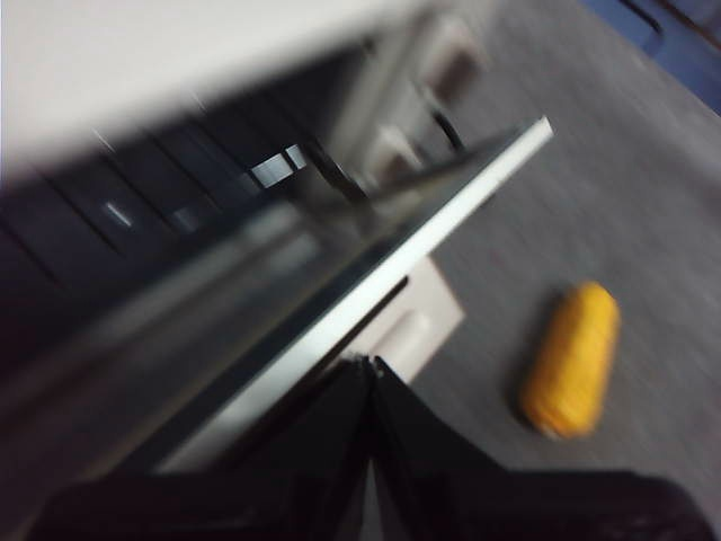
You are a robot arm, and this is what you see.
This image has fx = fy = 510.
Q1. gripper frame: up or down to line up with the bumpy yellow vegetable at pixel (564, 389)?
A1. down

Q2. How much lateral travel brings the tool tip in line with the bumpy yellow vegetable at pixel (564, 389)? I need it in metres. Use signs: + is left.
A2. -0.123

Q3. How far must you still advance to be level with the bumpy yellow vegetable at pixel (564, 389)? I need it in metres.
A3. 0.173

